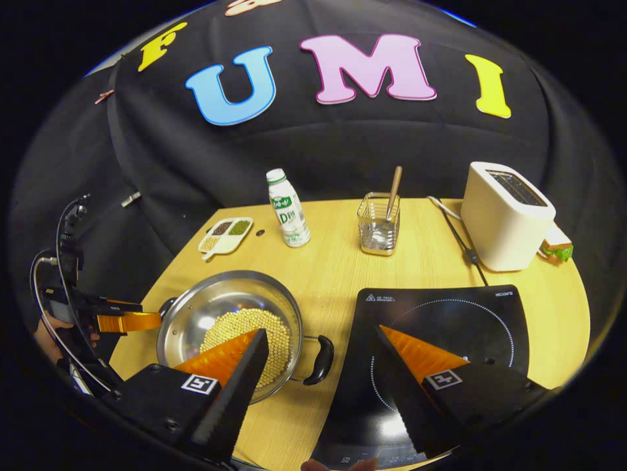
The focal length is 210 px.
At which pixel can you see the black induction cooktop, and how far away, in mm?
(440,327), 221 mm

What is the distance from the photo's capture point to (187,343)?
284mm

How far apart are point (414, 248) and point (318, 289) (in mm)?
228

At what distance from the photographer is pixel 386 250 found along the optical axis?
40.8 cm

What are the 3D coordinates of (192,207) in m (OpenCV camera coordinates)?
(-0.521, -0.141, 0.790)

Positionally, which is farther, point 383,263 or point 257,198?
point 257,198

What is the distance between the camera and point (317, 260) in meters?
0.461

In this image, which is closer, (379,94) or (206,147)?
(379,94)

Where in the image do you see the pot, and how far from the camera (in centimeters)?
[232,324], 33.0 centimeters

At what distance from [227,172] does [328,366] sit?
0.776 m

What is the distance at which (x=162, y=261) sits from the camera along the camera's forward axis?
0.899 meters

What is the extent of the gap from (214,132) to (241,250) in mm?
504

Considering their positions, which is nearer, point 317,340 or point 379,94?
point 317,340

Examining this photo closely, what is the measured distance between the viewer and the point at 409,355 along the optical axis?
0.094m

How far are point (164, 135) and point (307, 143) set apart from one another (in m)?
0.555

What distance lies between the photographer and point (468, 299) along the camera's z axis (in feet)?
0.784

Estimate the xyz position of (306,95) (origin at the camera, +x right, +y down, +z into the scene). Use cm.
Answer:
(-2.4, -50.8, 53.1)

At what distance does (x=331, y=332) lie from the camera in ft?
1.006

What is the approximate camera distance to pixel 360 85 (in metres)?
0.476
